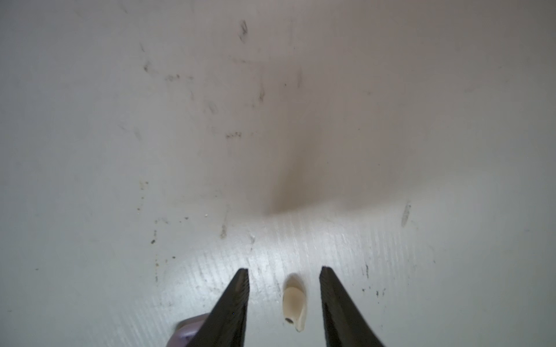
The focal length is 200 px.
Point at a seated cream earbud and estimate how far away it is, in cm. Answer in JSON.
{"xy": [294, 300], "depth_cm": 12.8}
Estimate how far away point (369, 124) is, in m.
0.118
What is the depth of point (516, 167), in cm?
12.2
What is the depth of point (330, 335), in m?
0.080
